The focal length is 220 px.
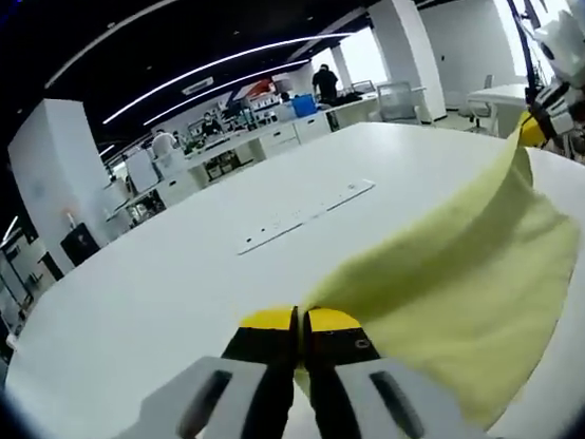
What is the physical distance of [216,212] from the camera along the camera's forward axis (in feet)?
1.966

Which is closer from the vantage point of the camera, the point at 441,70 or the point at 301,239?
the point at 301,239

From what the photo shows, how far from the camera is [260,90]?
17.213ft

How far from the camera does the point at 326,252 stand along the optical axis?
31.3 centimetres

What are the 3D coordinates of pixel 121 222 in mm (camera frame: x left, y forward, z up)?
(1872, 1925, -43)

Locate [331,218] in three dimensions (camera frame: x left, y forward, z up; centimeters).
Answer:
(-6.6, 38.0, 0.1)

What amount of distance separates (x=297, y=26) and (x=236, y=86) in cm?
243.3

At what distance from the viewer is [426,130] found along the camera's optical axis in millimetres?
603

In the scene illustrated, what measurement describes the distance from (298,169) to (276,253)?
37.7cm

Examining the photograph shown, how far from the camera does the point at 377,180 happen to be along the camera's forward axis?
1.424ft

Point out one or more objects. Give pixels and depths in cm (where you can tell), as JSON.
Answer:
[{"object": "white desk", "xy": [161, 281], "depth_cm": 40.0}, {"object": "yellow garment", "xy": [456, 291]}]

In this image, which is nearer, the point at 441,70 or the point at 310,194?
the point at 310,194

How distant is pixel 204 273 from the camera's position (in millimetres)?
369

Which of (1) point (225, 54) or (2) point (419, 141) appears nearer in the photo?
(2) point (419, 141)

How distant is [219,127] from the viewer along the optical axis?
16.490ft

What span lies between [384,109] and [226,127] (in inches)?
157.12

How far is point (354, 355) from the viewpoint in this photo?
0.071 meters

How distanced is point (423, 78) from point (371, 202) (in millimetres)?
4036
